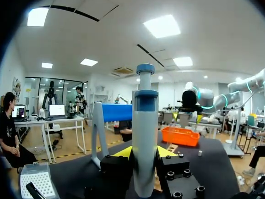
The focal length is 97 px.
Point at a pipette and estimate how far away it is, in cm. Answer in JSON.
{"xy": [144, 147], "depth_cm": 8.0}
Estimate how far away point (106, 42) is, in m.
1.966
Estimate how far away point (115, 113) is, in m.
0.365
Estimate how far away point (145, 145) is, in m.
0.080
